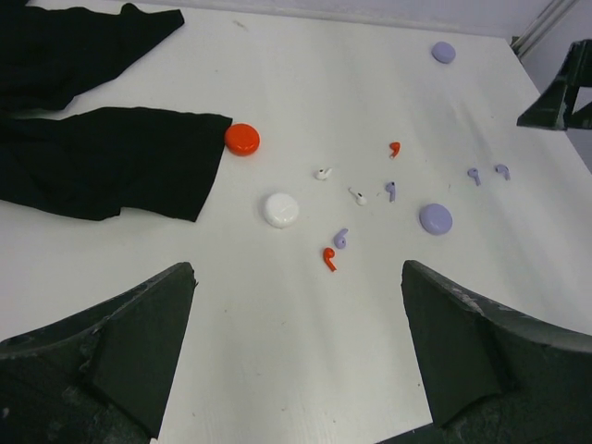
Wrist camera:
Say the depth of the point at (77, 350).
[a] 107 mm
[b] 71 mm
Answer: b
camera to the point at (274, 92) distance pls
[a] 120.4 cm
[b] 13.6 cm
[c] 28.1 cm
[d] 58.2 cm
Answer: d
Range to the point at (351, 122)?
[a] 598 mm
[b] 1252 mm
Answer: a
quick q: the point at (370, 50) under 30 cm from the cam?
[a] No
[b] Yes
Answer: a
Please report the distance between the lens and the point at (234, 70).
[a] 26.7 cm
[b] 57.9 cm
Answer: b
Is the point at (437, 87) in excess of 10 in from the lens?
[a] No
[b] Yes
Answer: b
